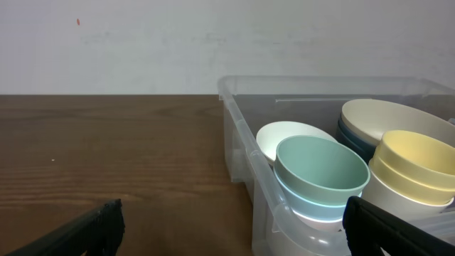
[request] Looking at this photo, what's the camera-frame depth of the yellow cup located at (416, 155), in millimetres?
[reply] 253 millimetres.
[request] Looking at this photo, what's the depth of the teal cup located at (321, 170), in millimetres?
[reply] 229 millimetres.
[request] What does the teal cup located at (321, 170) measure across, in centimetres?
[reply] 7.1 centimetres.
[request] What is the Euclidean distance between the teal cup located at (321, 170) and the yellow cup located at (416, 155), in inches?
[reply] 4.6 inches.
